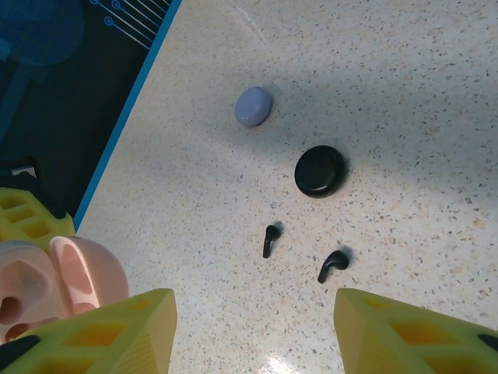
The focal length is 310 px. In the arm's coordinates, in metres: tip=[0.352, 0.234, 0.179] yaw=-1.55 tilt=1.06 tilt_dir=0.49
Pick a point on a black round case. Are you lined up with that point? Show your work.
Black round case: at (320, 171)
Where the gripper would land if it went straight down: (404, 316)
Gap right in the picture ≈ -0.041 m
Gap up in the picture ≈ 0.120 m
Picture right, in the arm's axes = (cos(yaw), sin(yaw)) = (cos(-1.55), sin(-1.55)) = (0.021, -1.000)
Picture up, in the arm's axes = (-sin(yaw), cos(yaw)) = (1.000, 0.021)
Move = gap right · picture right + gap up · picture up = -0.041 · (0.021, -1.000) + 0.120 · (1.000, 0.021) = (0.119, 0.044) m
Target = tip + move = (0.352, 0.234) + (0.119, 0.044) = (0.471, 0.278) m
Distance to move = √(0.119² + 0.044²) = 0.127 m
Lined up (within 0.02 m)? 0.127 ≥ 0.02, so no
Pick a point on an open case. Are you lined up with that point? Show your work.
Open case: at (54, 280)
Where the gripper would land if it went straight down: (404, 316)
Gap right in the picture ≈ -0.064 m
Gap up in the picture ≈ 0.008 m
Picture right, in the arm's axes = (cos(yaw), sin(yaw)) = (cos(-1.55), sin(-1.55)) = (0.021, -1.000)
Picture up, in the arm's axes = (-sin(yaw), cos(yaw)) = (1.000, 0.021)
Move = gap right · picture right + gap up · picture up = -0.064 · (0.021, -1.000) + 0.008 · (1.000, 0.021) = (0.007, 0.064) m
Target = tip + move = (0.352, 0.234) + (0.007, 0.064) = (0.359, 0.298) m
Distance to move = √(0.007² + 0.064²) = 0.064 m
Lined up (within 0.02 m)? 0.064 ≥ 0.02, so no
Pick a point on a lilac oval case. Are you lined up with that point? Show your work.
Lilac oval case: at (254, 106)
Where the gripper would land if it went straight down: (404, 316)
Gap right in the picture ≈ -0.112 m
Gap up in the picture ≈ 0.228 m
Picture right, in the arm's axes = (cos(yaw), sin(yaw)) = (cos(-1.55), sin(-1.55)) = (0.021, -1.000)
Picture up, in the arm's axes = (-sin(yaw), cos(yaw)) = (1.000, 0.021)
Move = gap right · picture right + gap up · picture up = -0.112 · (0.021, -1.000) + 0.228 · (1.000, 0.021) = (0.226, 0.117) m
Target = tip + move = (0.352, 0.234) + (0.226, 0.117) = (0.578, 0.351) m
Distance to move = √(0.226² + 0.117²) = 0.254 m
Lined up (within 0.02 m)? 0.254 ≥ 0.02, so no
